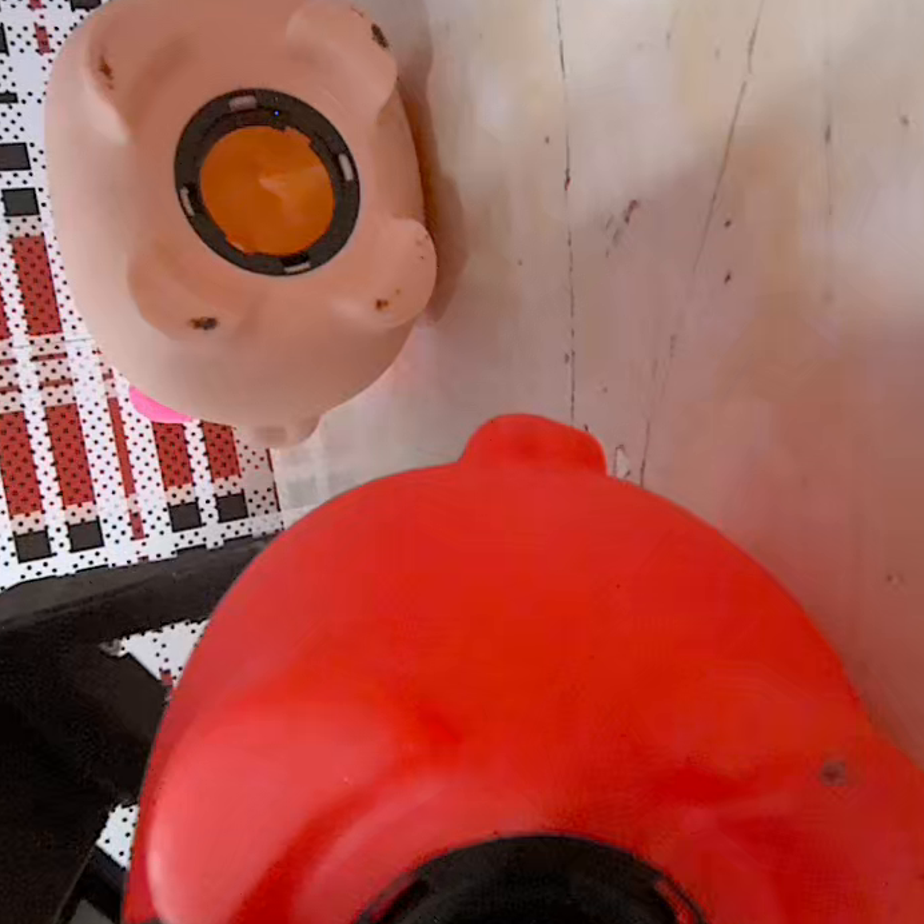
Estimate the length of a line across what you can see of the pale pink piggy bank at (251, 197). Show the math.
Real size ≈ 9.3 cm
Edge pixels: (56, 233), (418, 167)
Apparent size = √((418 - 56)² + (233 - 167)²) = 368 px
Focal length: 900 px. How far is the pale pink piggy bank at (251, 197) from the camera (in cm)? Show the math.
Depth = focal length × real size / apparent size = 900 × 9.3 / 368 = 22.7 cm
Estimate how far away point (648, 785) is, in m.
0.084
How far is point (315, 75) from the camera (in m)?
0.229
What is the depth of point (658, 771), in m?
0.083
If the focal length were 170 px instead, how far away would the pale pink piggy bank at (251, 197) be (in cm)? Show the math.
Depth = focal length × real size / apparent size = 170 × 9.3 / 368 = 4.3 cm
